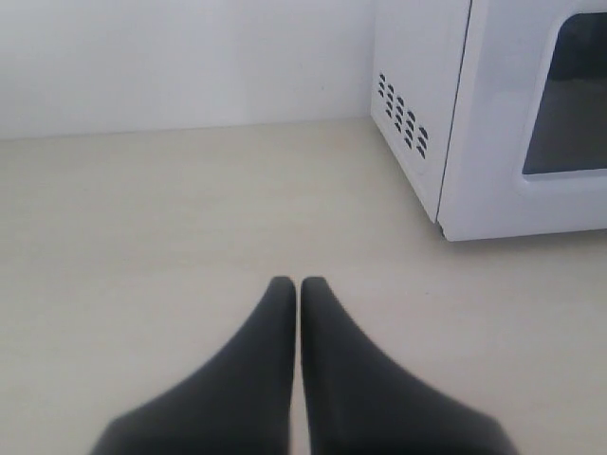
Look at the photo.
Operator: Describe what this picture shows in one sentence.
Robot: Two dark gripper fingers point over a bare beige surface, with a white box-like appliance that has side vents and a dark front panel at the upper right and a pale wall behind.
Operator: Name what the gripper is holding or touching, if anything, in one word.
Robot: Nothing
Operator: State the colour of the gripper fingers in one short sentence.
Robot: The gripper fingers are black.
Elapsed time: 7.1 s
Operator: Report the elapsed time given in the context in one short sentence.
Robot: The elapsed time is 7.1 s.
Operator: Next, the distance between the vented side wall located at column 408, row 105 and the spot at pixel column 254, row 75. Report lengths in millimeters. Roughly is fine. Answer in JSON.
Robot: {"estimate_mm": 227}
